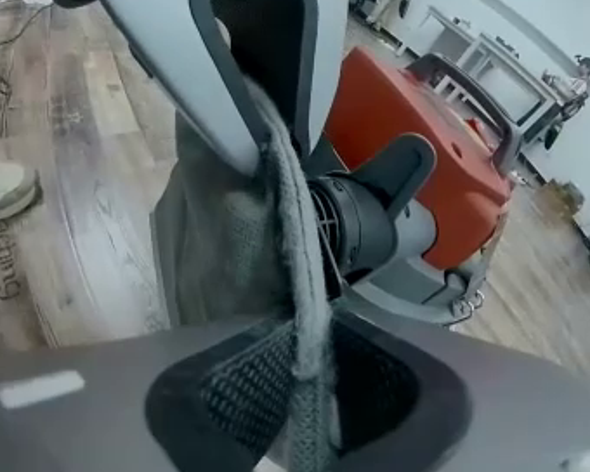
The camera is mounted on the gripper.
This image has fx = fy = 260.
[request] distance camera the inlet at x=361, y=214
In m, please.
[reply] Estimated at 0.132 m.
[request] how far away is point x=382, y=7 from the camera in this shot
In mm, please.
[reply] Approximately 2847 mm.
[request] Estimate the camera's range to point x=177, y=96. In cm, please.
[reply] Roughly 8.1 cm from the viewpoint.
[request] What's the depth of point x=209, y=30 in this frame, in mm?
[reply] Depth: 72 mm.
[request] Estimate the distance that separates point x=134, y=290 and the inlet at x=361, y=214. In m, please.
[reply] Around 0.423 m, point to point.
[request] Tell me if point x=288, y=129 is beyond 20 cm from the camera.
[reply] No
